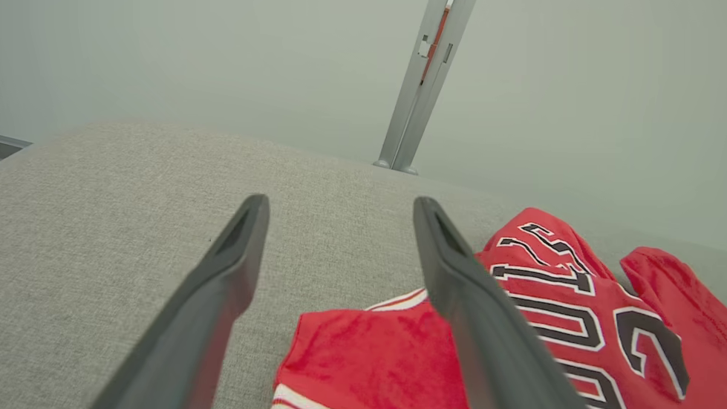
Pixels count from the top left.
the spot at [76, 329] camera distance (m) = 0.188
the garment @ [596, 333] depth (m) = 0.226
